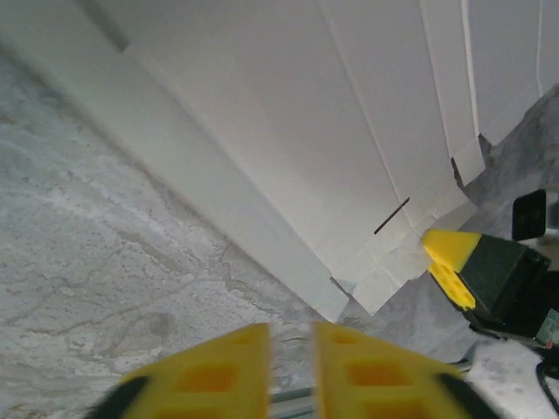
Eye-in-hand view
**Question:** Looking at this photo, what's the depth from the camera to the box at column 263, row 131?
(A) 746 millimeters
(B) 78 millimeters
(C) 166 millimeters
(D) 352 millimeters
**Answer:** C

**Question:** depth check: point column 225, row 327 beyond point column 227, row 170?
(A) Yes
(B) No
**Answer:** A

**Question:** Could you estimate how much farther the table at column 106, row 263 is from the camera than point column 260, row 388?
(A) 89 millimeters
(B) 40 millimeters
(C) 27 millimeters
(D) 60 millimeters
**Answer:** A

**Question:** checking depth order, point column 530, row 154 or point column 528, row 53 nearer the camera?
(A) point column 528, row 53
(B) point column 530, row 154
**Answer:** A

